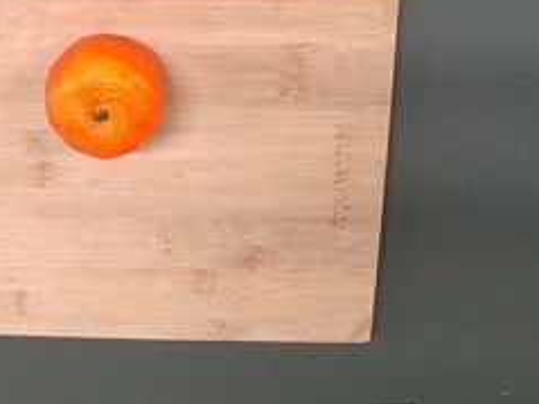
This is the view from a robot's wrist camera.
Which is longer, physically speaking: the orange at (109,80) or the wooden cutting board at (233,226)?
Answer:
The wooden cutting board.
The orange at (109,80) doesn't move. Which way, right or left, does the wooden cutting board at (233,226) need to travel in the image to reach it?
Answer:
Left.
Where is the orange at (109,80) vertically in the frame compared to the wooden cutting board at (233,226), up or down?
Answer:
Up.
